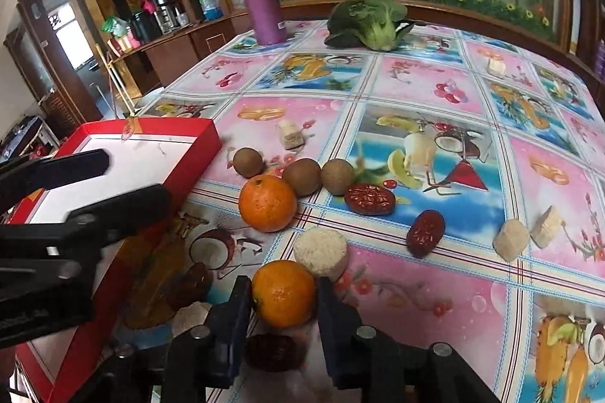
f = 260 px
(1) Tell me if the wrinkled red date located at (365, 199) is wider than 0.03 meters.
[1] Yes
[2] No
Solution: 2
(2) I'd like to know which is nearer the camera: the leafy green vegetable located at (375, 22) or the wrinkled red date located at (365, 199).
[1] the wrinkled red date
[2] the leafy green vegetable
Solution: 1
(3) At what distance from the camera does the round brown rough-skinned fruit located at (301, 175) appear?
[1] 0.157 meters
[2] 0.274 meters
[3] 0.090 meters
[4] 0.478 meters
Solution: 1
